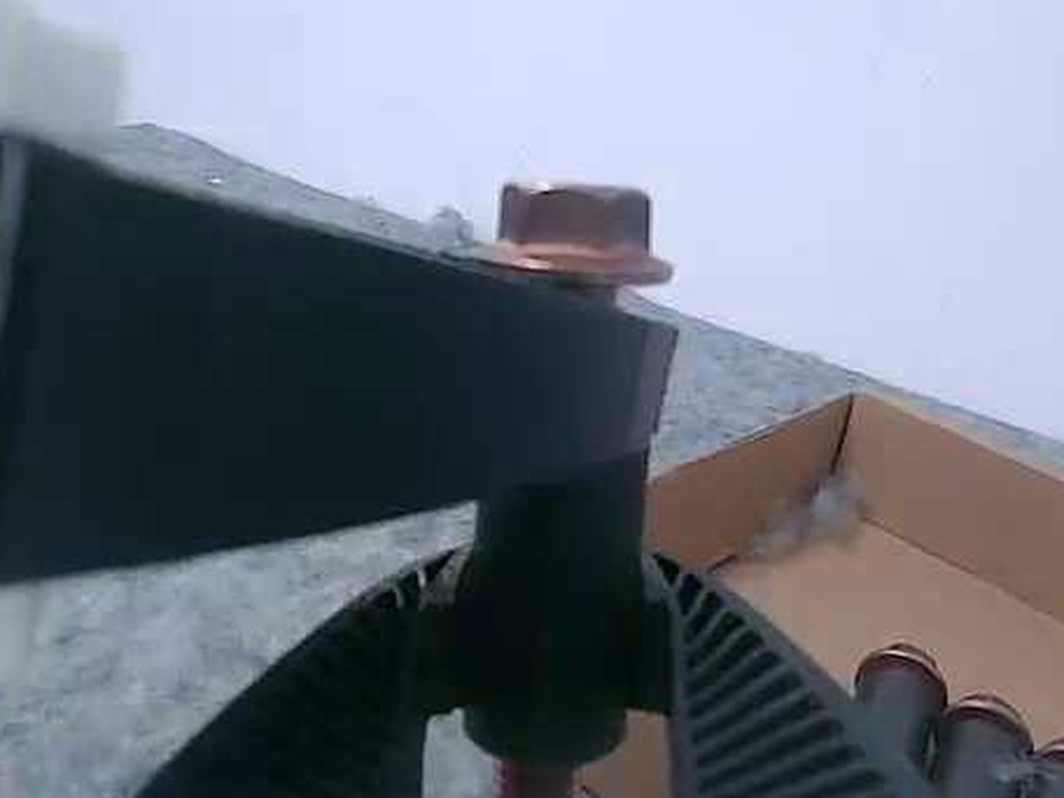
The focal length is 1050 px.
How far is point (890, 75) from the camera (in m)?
0.43
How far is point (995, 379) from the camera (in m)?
0.44
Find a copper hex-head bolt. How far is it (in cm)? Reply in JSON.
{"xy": [570, 232], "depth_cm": 10.8}
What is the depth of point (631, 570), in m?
0.12
